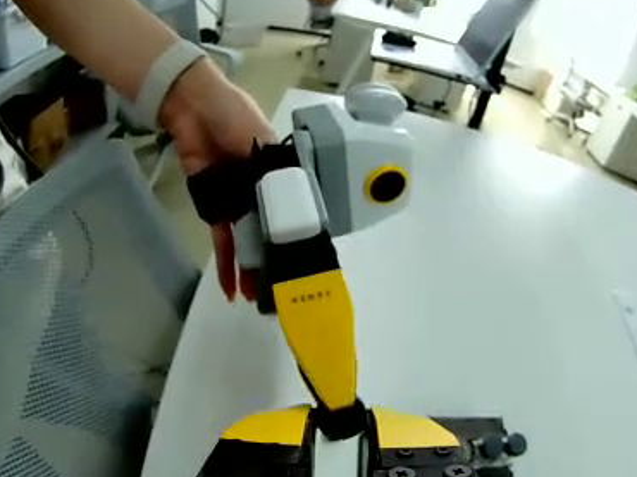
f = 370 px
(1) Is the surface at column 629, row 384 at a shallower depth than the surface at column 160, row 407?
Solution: Nope
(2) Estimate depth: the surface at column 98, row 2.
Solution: About 0.189 meters
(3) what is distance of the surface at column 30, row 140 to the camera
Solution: About 1.037 meters
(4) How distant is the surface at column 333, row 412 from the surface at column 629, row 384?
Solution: About 0.452 meters
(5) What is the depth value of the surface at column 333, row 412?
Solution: About 0.106 meters
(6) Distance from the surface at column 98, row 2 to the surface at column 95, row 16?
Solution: About 0.012 meters
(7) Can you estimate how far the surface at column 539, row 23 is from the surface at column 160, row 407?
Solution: About 4.869 meters
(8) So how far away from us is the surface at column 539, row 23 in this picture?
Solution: About 3.217 meters
